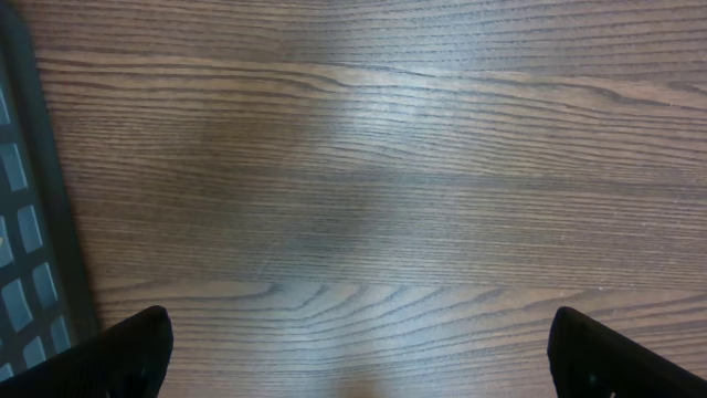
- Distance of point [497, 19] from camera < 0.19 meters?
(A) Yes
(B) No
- (B) No
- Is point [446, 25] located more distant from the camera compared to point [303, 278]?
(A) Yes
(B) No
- (B) No
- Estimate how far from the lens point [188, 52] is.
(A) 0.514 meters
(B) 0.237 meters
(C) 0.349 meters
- (B) 0.237 meters
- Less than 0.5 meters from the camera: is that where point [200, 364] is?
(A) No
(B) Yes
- (B) Yes
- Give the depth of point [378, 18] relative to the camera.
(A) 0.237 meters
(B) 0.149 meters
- (A) 0.237 meters
